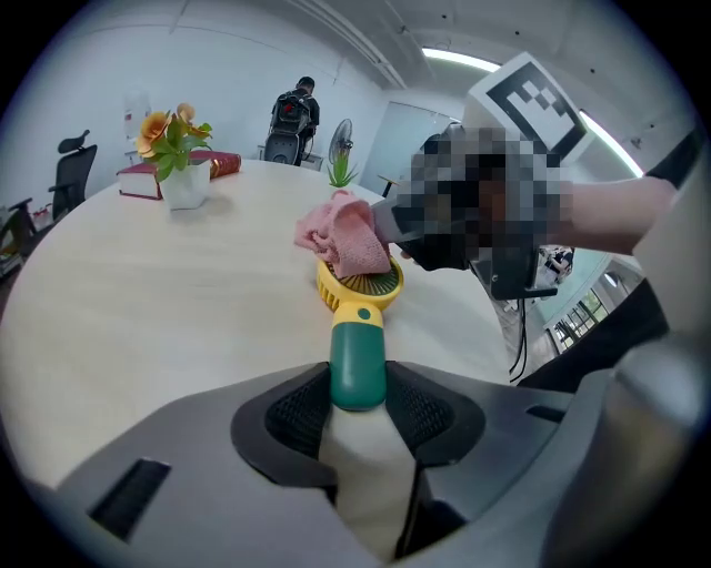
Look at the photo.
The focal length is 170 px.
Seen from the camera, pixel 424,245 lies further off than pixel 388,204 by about 31 millimeters.
